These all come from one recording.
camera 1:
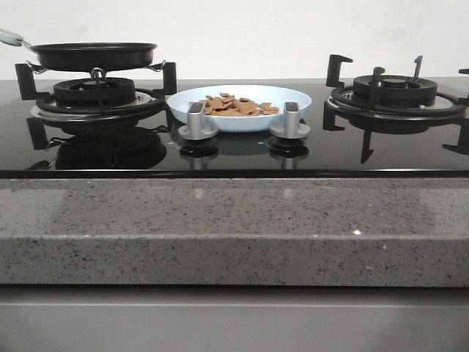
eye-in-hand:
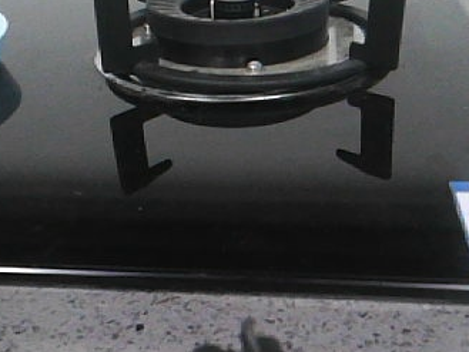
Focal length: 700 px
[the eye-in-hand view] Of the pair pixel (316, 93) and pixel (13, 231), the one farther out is pixel (316, 93).
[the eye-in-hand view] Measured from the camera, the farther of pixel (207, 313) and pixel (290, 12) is pixel (290, 12).
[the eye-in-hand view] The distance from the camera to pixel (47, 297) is 23.5 centimetres.
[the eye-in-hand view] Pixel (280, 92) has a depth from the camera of 37.0 centimetres.
